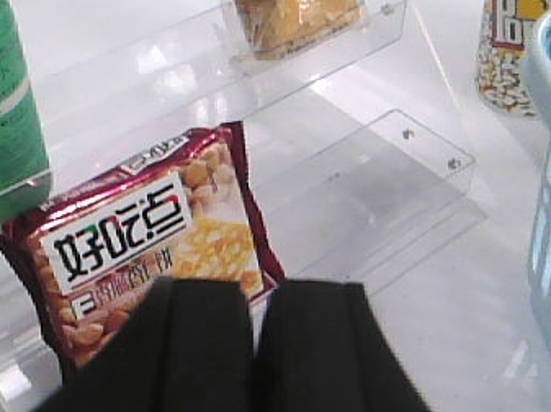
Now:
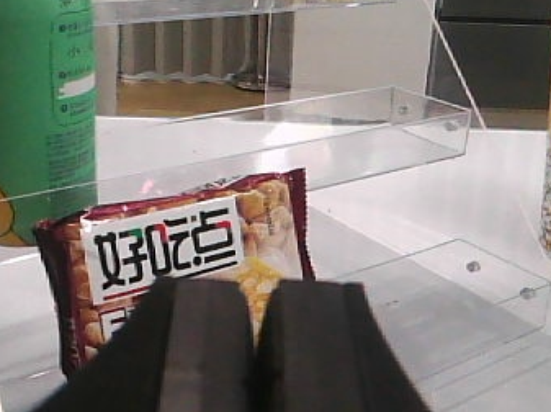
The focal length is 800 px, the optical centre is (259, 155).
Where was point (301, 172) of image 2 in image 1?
[239, 124]
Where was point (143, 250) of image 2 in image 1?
[99, 242]
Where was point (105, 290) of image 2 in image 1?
[71, 282]
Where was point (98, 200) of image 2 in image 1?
[52, 189]
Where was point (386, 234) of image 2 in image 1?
[331, 84]
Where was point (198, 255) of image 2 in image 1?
[150, 231]
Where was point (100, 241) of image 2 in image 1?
[60, 245]
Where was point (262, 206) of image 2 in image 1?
[205, 171]
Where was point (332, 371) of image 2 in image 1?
on the gripper
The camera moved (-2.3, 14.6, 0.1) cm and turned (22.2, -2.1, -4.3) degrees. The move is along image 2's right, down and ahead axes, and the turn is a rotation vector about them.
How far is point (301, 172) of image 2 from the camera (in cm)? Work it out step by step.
Same point in image 1: (239, 124)
Lens distortion: small
With the camera's turn undone = (239, 124) rotated by (-22.2, 2.1, 4.3) degrees = (259, 445)
Parallax in y = 445 - 172 = 273 px
Pixels from centre = 445 - 155 = 290 px
Depth = (focal length * move down - pixels from centre * move ahead) / parallax = (800 * 14.6 - 290 * 0.1) / 273 = (11680 - 29) / 273 = 11651 / 273 = 42.7 cm
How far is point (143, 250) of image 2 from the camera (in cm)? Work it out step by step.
Same point in image 1: (99, 242)
Lens distortion: small
With the camera's turn undone = (99, 242) rotated by (-22.2, 2.1, 4.3) degrees = (92, 572)
Parallax in y = 572 - 250 = 322 px
Pixels from centre = 572 - 155 = 417 px
Depth = (focal length * move down - pixels from centre * move ahead) / parallax = (800 * 14.6 - 417 * 0.1) / 322 = (11680 - 41.7) / 322 = 11638.3 / 322 = 36.1 cm
